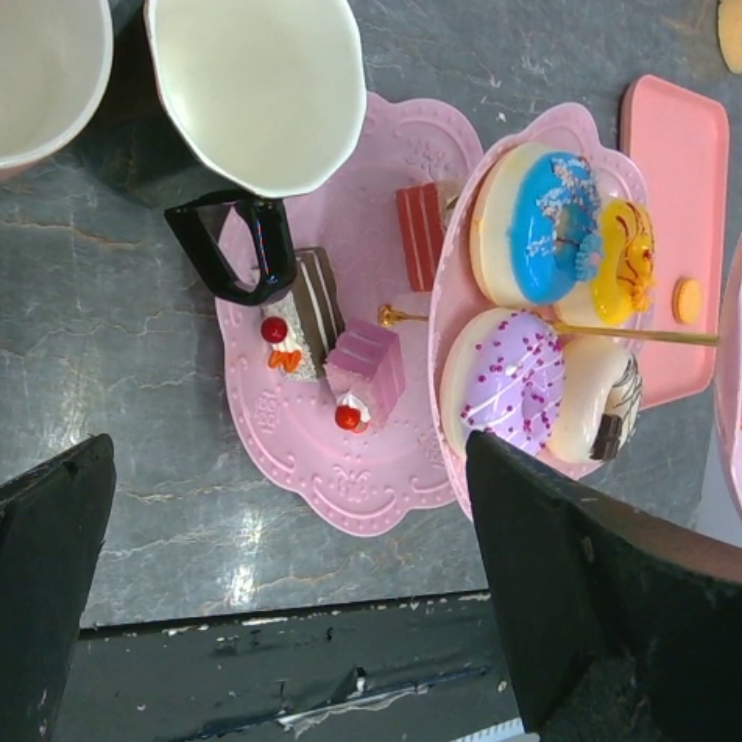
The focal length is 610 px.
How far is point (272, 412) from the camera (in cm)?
33.1
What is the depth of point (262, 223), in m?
0.211
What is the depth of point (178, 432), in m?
0.309
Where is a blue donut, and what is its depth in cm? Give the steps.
Position in the image: (555, 242)
Edge pixels: (551, 153), (557, 300)
Size in the image = √((557 − 551)² + (300 − 153)²) = 147 px
Physical size ≈ 5.9 cm
Distance = focal length × physical size / size in the image = 610 × 5.9 / 147 = 24.5 cm
